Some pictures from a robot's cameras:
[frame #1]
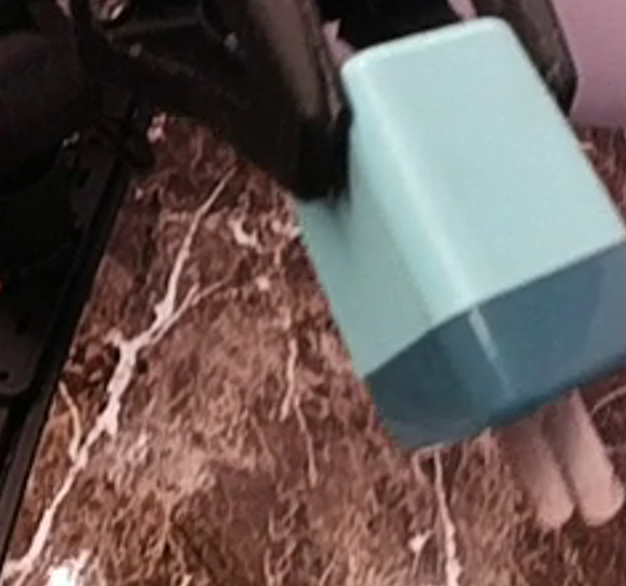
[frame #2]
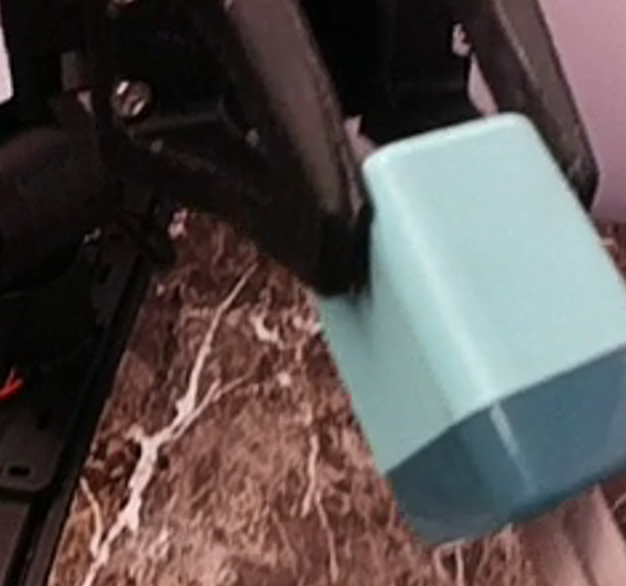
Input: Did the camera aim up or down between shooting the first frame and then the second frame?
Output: up
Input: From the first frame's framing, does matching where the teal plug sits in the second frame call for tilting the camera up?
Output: yes
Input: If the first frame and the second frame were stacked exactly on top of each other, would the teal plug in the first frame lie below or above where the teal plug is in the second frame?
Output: above
